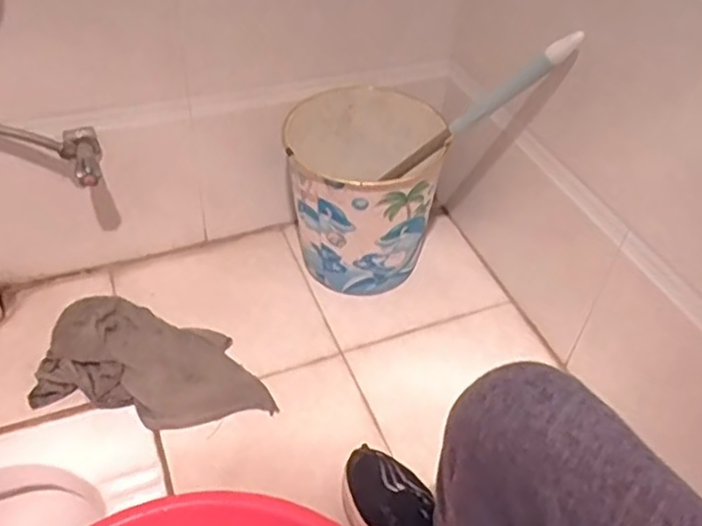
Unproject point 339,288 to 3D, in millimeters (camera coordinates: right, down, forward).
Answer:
(-20, 43, 1154)

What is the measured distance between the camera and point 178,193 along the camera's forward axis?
3.759 ft

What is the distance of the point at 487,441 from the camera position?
40.3 centimetres

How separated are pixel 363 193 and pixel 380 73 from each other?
40.6 centimetres

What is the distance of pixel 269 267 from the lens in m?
1.179

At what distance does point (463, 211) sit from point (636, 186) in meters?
0.460

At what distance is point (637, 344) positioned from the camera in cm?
90.7

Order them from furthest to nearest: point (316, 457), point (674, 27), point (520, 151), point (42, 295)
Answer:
point (42, 295), point (520, 151), point (316, 457), point (674, 27)

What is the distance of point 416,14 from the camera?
112.0cm

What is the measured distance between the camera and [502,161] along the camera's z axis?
1.083 meters

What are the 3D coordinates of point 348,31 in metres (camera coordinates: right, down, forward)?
(-0.005, -0.424, 1.228)

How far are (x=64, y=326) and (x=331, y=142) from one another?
0.538m

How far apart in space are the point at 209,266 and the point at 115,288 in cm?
15.8

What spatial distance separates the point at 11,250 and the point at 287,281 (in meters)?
0.448

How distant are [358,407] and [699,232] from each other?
1.667ft

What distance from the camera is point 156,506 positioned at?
70.6 centimetres

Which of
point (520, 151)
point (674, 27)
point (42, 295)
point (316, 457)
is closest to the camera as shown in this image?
point (674, 27)

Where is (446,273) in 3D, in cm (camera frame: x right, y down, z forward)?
(17.2, 2.0, 121.7)

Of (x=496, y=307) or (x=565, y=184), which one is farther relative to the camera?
(x=496, y=307)

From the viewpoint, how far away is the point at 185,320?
42.78 inches

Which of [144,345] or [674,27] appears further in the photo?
[144,345]

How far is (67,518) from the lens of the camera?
1005 mm

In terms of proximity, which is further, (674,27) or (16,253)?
(16,253)
